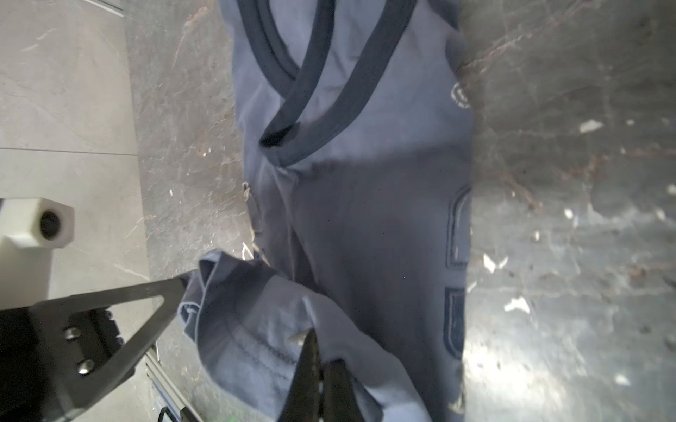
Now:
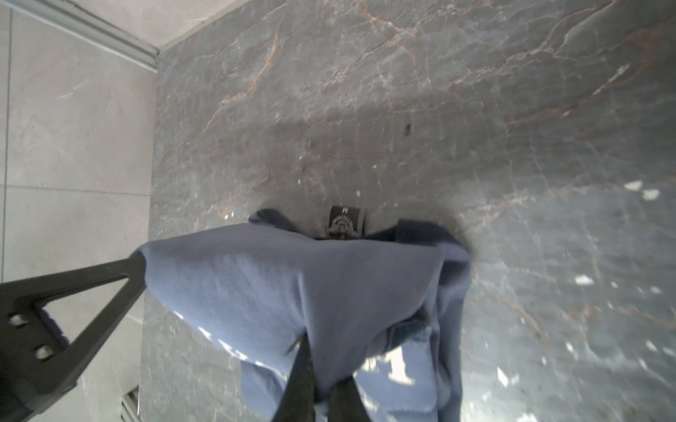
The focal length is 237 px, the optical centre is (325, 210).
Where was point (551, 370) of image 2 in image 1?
[545, 244]
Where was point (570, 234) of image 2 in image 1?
[576, 70]
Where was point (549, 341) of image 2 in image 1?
[544, 212]
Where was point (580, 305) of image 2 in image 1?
[583, 159]
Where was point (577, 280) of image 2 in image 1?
[581, 128]
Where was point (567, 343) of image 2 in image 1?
[566, 209]
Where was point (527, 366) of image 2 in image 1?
[517, 246]
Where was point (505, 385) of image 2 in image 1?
[492, 271]
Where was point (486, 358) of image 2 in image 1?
[471, 246]
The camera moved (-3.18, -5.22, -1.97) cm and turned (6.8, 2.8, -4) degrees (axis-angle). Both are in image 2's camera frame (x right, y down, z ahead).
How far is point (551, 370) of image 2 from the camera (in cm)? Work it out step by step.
Same point in image 1: (545, 244)
Lens distortion: small, but non-square pixels can throw off triangulation
Depth ≈ 14.4 cm
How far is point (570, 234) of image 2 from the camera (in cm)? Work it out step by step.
Same point in image 1: (576, 70)
Lens distortion: small, but non-square pixels can throw off triangulation
Depth ≈ 14.0 cm
